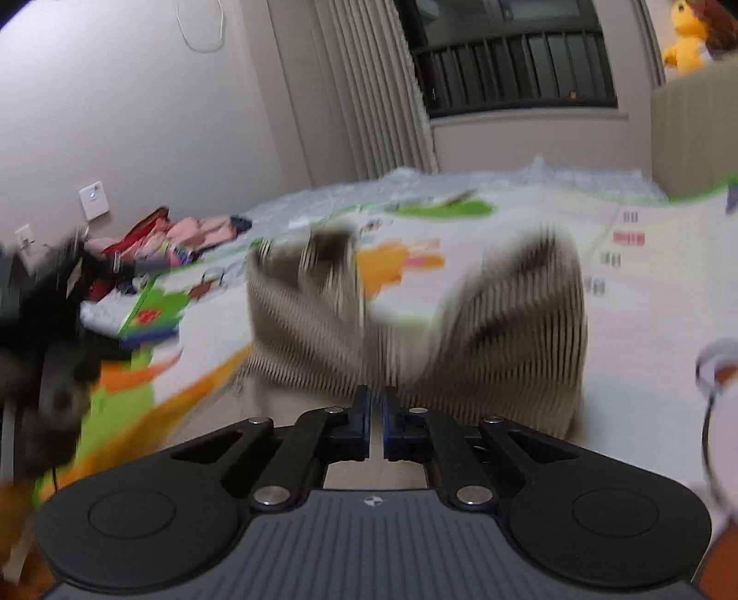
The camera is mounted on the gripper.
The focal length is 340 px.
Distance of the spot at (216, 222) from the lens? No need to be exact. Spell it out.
Four feet.

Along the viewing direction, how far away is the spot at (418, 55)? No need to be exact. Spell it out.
Six feet.

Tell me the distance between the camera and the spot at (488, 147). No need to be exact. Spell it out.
Six feet.

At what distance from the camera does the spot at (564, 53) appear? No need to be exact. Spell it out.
Four feet.

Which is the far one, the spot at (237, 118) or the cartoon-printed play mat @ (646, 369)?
The spot at (237, 118).

